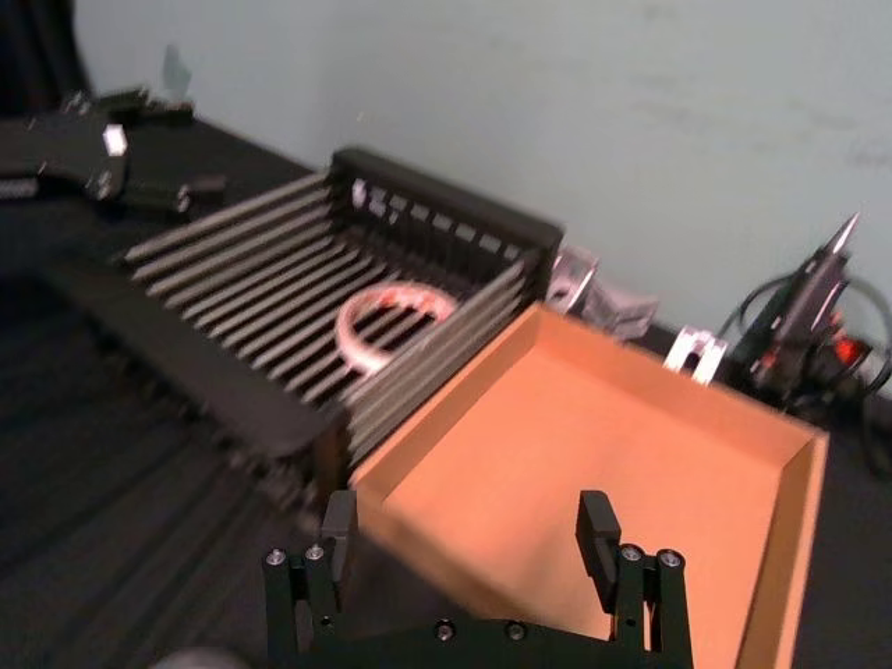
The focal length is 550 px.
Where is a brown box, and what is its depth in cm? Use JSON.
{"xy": [559, 411], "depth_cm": 37.5}
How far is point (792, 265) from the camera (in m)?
0.391
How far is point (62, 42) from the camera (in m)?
0.826
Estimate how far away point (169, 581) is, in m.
0.268
